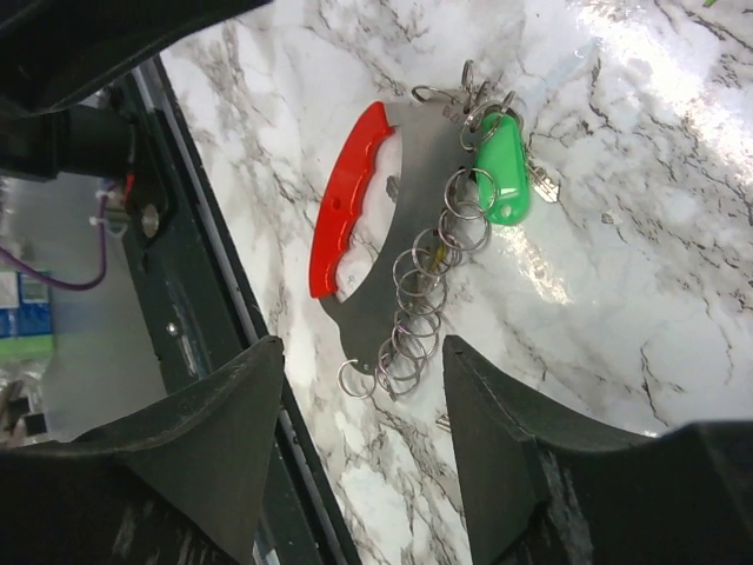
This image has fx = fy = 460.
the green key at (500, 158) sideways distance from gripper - Right: 5.9 centimetres.
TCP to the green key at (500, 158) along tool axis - 8.8 centimetres.
